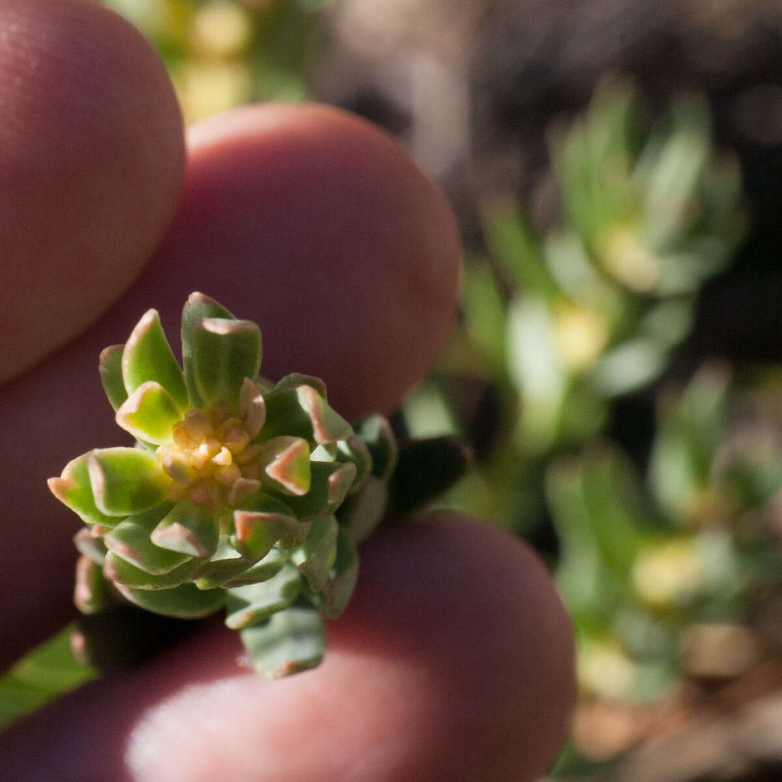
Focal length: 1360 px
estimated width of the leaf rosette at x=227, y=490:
1.7cm
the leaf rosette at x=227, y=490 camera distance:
6.7cm
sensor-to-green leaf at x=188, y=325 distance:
6.6cm
